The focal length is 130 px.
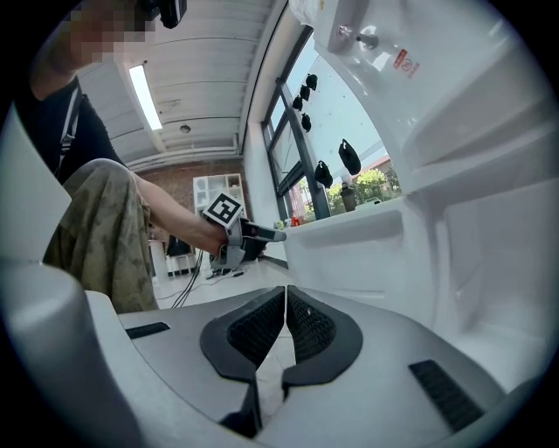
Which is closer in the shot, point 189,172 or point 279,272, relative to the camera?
point 279,272

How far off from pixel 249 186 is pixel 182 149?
196.1cm

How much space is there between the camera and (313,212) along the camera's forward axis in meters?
1.42

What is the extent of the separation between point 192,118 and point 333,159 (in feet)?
9.35

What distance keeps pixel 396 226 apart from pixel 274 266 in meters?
1.75

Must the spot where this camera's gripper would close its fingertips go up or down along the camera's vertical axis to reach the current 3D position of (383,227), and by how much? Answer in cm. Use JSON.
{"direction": "up", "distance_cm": 4.8}

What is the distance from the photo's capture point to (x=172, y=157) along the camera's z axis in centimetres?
225.7

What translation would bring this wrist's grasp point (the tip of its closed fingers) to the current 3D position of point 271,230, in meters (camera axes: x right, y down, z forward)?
(-0.026, -0.038, 0.190)

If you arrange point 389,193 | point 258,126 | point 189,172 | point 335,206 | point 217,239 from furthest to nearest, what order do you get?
point 189,172 → point 258,126 → point 335,206 → point 389,193 → point 217,239

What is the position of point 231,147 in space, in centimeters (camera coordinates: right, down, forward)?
(-125.0, -173.8, 264.4)

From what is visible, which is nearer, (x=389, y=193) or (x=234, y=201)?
(x=234, y=201)

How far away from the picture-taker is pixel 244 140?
2.64 m

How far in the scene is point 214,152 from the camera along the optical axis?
8.548 ft

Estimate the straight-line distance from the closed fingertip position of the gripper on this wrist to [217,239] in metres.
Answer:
0.20

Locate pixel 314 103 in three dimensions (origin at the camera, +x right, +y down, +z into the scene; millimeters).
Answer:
(283, -1175, 1016)

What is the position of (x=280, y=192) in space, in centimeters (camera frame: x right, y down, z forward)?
(-7.8, -48.7, 199.7)

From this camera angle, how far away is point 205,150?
96.50 inches

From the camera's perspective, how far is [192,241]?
236 mm

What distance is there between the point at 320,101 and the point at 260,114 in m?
1.59

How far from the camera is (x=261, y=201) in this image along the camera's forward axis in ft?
6.69

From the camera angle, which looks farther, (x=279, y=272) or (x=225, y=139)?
(x=225, y=139)

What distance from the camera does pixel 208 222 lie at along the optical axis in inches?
9.89

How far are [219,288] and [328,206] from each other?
139.7 centimetres

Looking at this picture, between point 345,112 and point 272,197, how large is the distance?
153.9 centimetres

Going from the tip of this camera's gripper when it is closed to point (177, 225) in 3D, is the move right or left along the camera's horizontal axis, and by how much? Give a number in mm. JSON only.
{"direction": "left", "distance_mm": 210}

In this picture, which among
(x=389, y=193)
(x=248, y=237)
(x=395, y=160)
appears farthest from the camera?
(x=389, y=193)

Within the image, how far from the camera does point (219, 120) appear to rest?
7.091 feet
